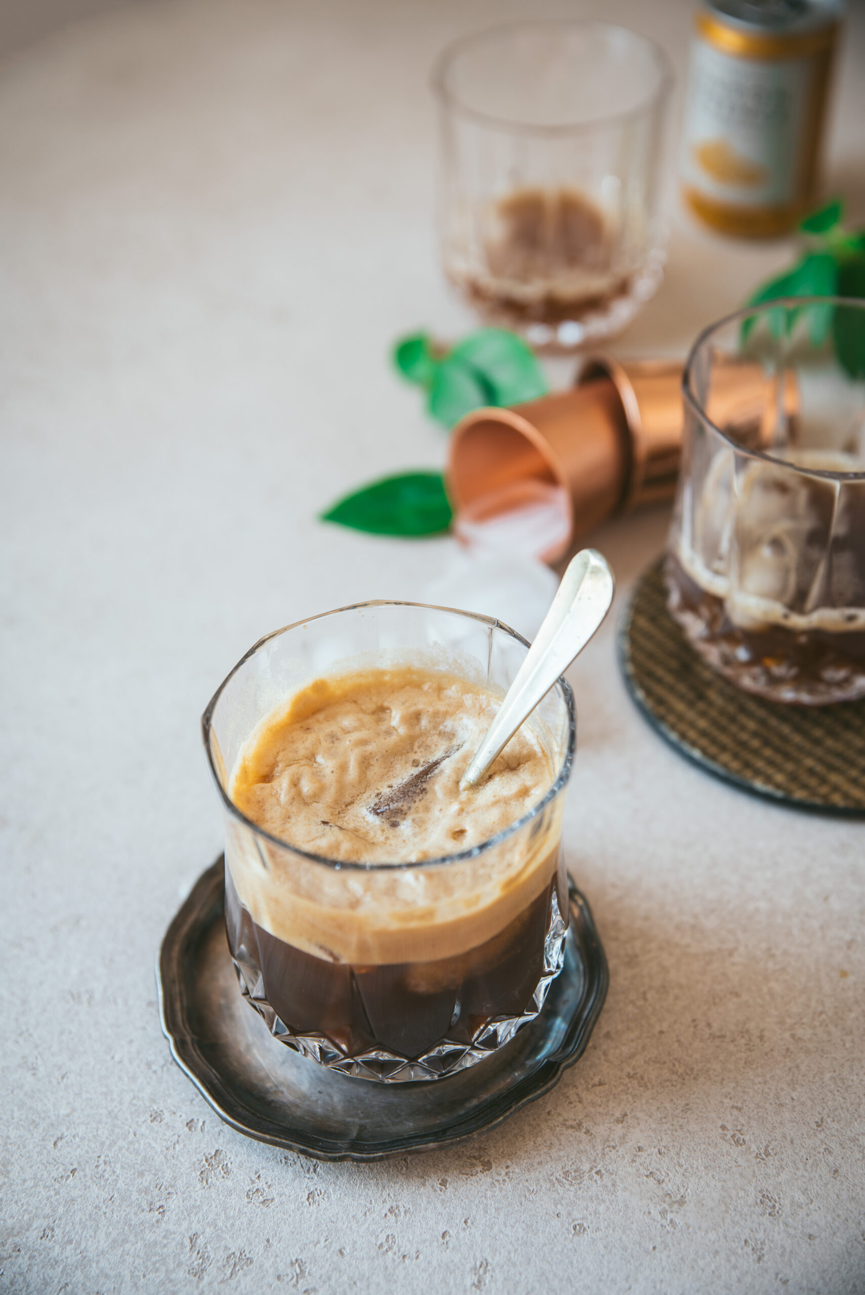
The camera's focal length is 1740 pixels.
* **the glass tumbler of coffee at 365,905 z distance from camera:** 37cm
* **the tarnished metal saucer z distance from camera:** 41cm
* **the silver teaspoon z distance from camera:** 40cm
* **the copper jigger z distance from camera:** 55cm
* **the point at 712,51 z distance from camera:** 65cm
